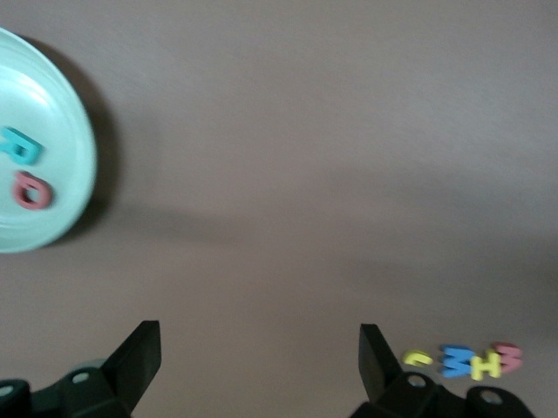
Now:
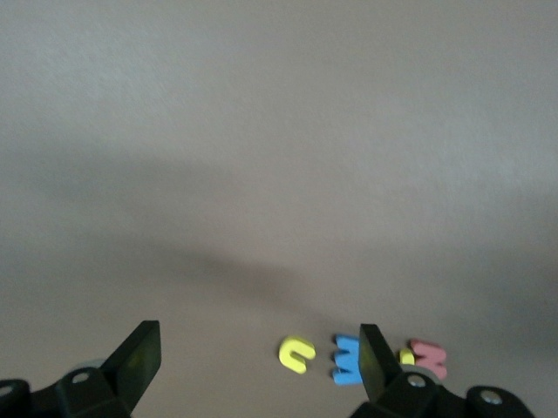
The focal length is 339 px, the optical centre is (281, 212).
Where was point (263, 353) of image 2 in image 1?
hidden
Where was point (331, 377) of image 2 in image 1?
[441, 373]
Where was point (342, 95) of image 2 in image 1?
[446, 188]
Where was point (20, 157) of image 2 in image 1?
[212, 254]
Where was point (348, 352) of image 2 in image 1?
[453, 356]
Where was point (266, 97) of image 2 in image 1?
[392, 194]
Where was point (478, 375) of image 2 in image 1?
[541, 360]
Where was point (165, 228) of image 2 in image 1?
[321, 290]
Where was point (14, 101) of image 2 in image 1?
[205, 216]
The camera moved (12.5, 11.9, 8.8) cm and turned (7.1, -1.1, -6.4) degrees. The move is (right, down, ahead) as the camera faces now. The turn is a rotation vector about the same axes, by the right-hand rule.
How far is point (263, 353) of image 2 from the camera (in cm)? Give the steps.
In image 1: hidden, so can't triangulate
Estimated depth ≈ 26.7 cm
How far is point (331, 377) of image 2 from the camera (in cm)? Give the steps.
In image 1: (441, 373)
Lens distortion: small
Without the rotation = (441, 373) rotated by (-7.1, 1.1, 6.4) degrees = (438, 449)
Disparity in x = 438 - 331 = 107 px
Pixels from centre = 438 - 281 = 157 px
Depth = (focal length × move right - pixels from centre × move ahead) / disparity = (339 × 12.5 - 157 × 8.8) / 107 = (4237.5 - 1381.6) / 107 = 2855.9 / 107 = 26.7 cm
